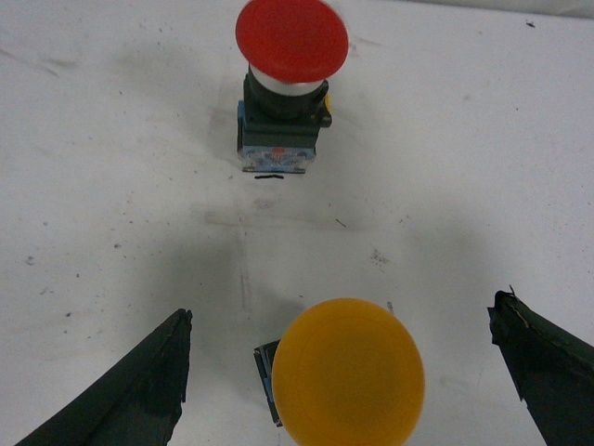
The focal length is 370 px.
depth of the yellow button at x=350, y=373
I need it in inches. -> 3.4 inches.
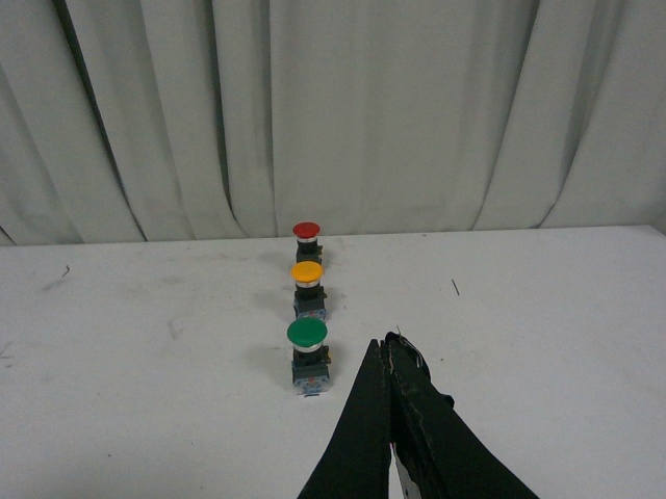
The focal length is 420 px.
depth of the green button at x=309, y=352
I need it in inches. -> 15.2 inches.
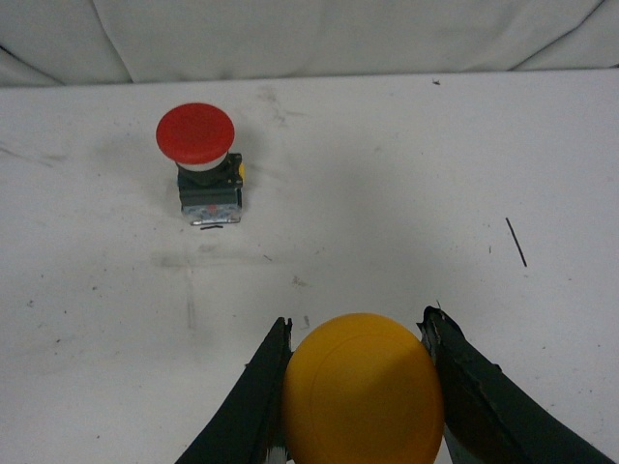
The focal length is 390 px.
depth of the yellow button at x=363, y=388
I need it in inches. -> 3.0 inches.
